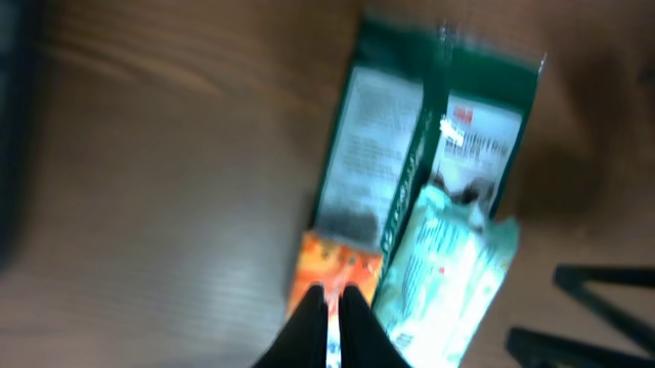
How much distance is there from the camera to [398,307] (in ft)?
0.73

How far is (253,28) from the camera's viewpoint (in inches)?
8.95

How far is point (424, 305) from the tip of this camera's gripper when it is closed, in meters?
0.14

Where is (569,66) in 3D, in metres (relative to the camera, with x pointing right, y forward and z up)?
(0.183, 0.251, 0.090)

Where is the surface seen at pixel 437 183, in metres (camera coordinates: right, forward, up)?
(0.077, 0.235, 0.001)

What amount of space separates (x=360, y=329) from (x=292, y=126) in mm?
186

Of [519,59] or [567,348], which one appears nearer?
[567,348]

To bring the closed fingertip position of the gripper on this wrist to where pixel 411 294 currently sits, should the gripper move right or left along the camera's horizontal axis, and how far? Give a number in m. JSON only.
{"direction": "right", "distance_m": 0.055}

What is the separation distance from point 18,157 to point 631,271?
1.230 ft

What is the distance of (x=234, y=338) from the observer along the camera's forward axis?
24.6cm

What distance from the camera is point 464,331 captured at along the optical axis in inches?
9.00

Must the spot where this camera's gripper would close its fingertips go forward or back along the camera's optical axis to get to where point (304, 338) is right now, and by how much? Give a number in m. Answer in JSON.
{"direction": "back", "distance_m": 0.031}

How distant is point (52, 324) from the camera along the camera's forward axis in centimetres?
23.3

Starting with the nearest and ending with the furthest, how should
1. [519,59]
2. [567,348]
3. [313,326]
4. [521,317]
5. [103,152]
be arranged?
[313,326], [567,348], [103,152], [519,59], [521,317]

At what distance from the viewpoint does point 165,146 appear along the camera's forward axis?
0.23 meters

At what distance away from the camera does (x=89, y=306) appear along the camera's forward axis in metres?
0.23

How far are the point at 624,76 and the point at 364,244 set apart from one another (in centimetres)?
24.4

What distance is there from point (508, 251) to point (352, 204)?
109mm

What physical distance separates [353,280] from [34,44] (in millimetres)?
248

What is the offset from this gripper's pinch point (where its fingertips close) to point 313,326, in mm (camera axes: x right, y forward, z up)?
(-2, -26, 4)

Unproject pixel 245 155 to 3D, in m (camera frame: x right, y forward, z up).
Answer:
(-0.059, 0.234, 0.021)

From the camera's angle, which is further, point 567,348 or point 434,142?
point 434,142

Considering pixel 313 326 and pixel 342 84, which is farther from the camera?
pixel 342 84

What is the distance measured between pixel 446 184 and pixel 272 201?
0.409 ft

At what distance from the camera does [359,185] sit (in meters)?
0.23

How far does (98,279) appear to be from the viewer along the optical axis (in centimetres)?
23.3

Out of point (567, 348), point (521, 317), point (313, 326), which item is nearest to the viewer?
point (313, 326)
